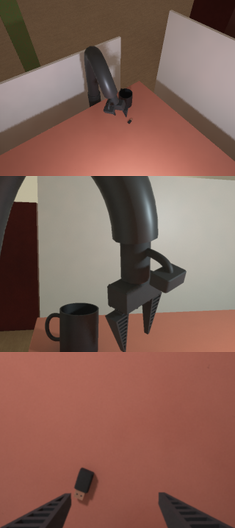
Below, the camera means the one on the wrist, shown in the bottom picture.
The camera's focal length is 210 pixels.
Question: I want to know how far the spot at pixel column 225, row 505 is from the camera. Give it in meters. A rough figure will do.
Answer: 0.22 meters

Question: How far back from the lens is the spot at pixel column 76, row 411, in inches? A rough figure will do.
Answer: 9 inches

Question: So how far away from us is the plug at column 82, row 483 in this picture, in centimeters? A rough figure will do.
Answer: 24 centimeters

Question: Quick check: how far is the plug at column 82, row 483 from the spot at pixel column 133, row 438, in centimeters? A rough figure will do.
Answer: 8 centimeters

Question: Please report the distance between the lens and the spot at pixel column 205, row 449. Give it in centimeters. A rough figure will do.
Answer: 21 centimeters

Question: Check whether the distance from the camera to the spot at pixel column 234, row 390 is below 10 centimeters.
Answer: no

